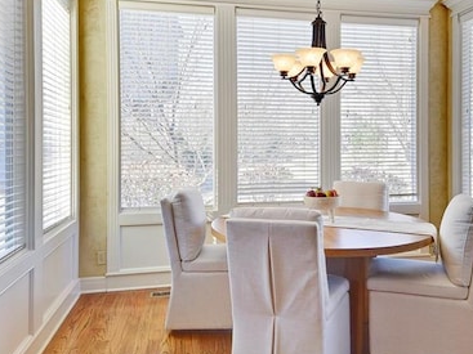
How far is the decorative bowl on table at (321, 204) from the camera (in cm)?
278.7
